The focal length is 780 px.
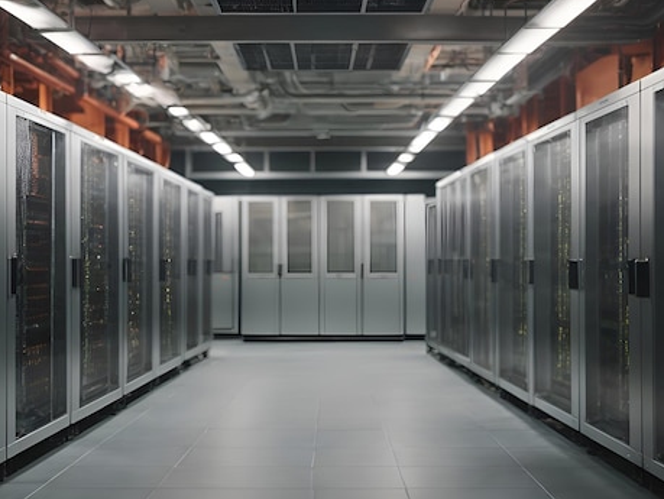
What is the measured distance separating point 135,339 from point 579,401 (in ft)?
12.3

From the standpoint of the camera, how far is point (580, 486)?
3886mm

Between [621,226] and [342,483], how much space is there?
2046 mm

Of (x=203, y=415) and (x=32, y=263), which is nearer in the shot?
(x=32, y=263)

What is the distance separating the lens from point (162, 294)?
7583mm

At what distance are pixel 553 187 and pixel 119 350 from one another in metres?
3.42

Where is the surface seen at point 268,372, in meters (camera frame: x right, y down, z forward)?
(-0.69, 1.33, 8.46)

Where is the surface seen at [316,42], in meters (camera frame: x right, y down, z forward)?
(-0.12, -1.49, 5.59)

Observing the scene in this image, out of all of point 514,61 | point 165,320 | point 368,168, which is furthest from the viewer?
point 368,168

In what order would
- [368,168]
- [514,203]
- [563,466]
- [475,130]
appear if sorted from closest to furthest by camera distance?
[563,466], [514,203], [475,130], [368,168]

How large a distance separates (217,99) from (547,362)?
16.1 ft

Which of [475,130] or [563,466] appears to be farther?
[475,130]

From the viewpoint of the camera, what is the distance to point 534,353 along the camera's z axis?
558 cm

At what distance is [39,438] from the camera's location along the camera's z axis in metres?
4.32

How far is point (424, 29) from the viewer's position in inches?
224

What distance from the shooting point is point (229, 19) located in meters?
5.66

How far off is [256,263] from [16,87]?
5.91 m

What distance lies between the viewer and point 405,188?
42.1 ft

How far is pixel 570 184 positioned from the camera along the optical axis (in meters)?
4.91

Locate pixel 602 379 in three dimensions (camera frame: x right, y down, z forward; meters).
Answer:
(1.54, 0.74, 4.50)

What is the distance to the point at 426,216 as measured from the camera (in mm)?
10935

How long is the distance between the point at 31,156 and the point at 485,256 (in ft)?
14.0

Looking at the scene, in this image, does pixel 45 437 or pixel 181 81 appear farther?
pixel 181 81
